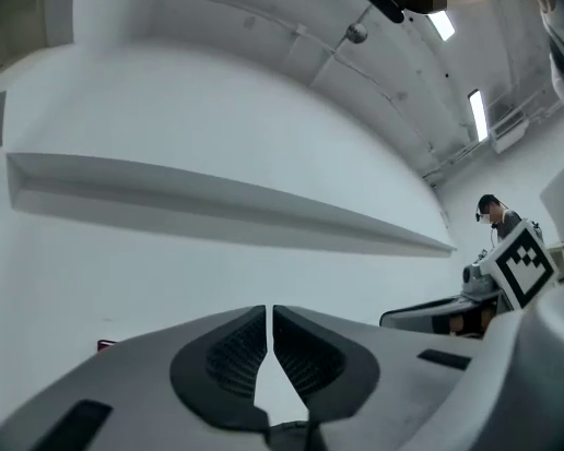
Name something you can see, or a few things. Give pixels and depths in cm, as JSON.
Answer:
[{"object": "white wall", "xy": [194, 110], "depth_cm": 54.0}, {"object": "long ledge", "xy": [226, 203], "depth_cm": 60.6}]

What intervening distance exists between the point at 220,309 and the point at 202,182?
0.411m

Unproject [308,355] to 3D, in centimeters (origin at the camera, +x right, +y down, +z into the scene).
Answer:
(1.4, 6.5, 7.1)

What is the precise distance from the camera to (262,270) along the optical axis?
0.589 metres

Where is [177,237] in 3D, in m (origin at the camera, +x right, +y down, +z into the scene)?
(-0.342, 0.040, 0.483)

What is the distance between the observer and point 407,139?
2.149 meters

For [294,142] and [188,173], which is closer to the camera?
[188,173]

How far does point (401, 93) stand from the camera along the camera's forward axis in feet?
5.097

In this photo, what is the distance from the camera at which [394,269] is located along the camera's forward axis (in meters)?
1.051

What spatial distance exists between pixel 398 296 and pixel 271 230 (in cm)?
100.1

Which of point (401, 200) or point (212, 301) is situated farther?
point (401, 200)

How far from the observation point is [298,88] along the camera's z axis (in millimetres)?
1309

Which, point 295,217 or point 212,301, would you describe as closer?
point 212,301

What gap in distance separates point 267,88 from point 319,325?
1354mm

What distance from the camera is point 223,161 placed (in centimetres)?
51.0

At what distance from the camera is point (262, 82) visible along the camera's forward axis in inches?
39.31

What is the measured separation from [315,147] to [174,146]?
69.9cm

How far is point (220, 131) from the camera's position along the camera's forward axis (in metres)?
0.560
